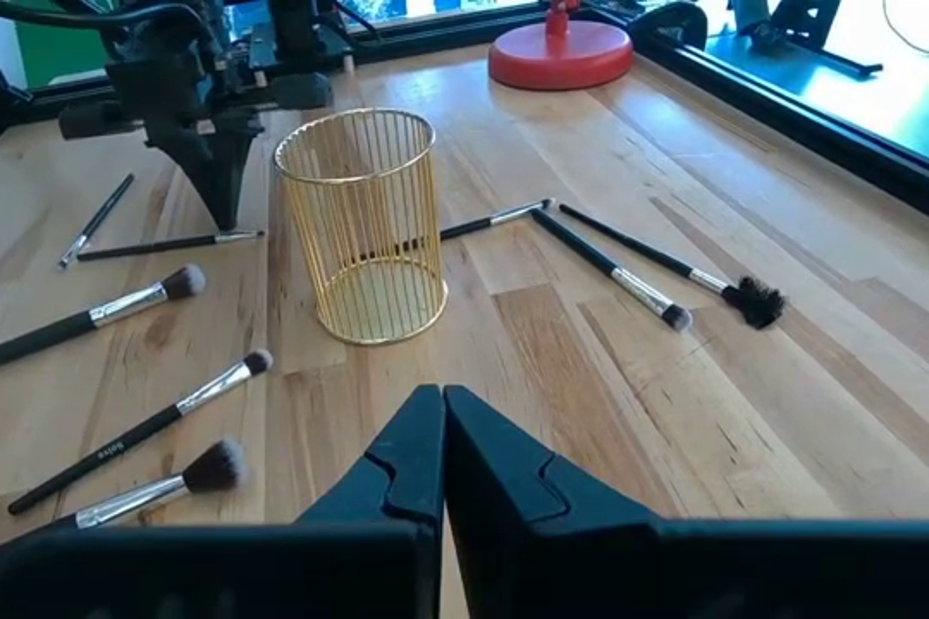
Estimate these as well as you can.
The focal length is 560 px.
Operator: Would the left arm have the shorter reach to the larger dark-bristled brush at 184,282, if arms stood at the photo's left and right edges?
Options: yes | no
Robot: yes
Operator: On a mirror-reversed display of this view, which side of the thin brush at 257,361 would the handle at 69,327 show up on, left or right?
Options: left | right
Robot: right
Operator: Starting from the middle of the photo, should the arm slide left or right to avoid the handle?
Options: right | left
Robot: right
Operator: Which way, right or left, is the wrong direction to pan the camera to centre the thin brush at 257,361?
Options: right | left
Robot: right
